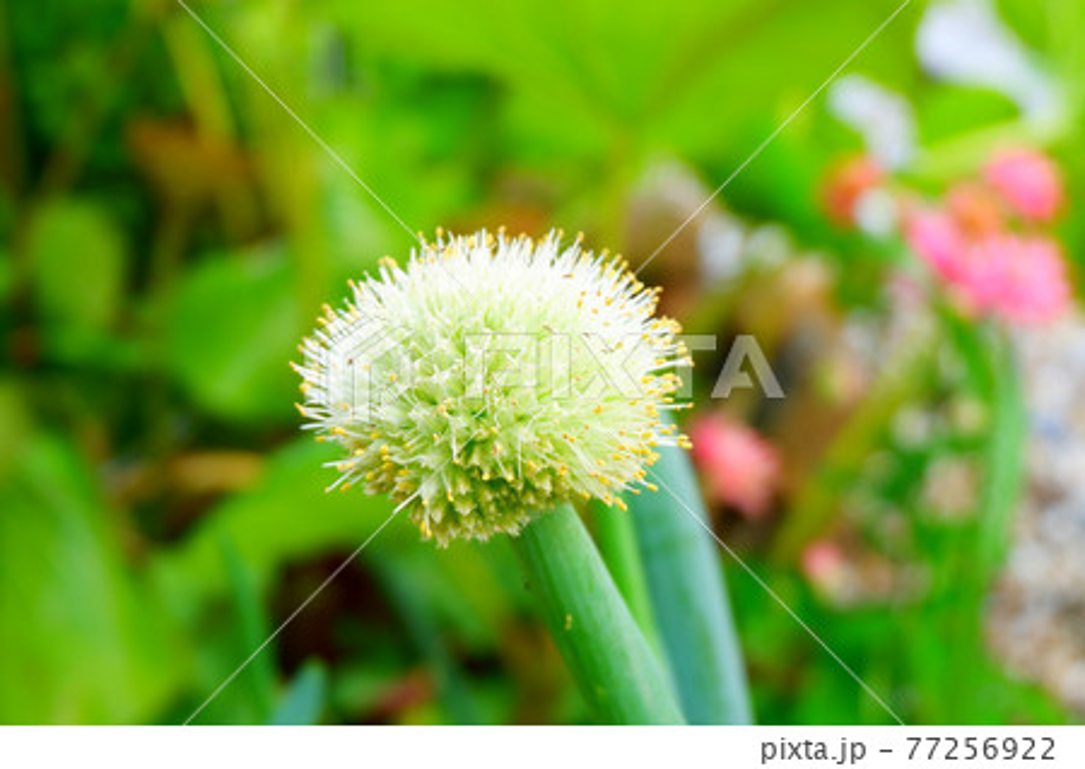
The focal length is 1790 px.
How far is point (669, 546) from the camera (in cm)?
31.8
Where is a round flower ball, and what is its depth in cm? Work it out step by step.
Location: (493, 382)
Edges: (305, 396), (685, 362)
Size in the image = √((685 − 305)² + (396 − 362)²) = 382 px
True size ≈ 5.5 cm
Depth = focal length × true size ÷ size in the image = 1790 × 5.5 ÷ 382 = 25.8 cm
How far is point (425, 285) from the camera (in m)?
0.26
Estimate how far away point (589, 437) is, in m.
0.26
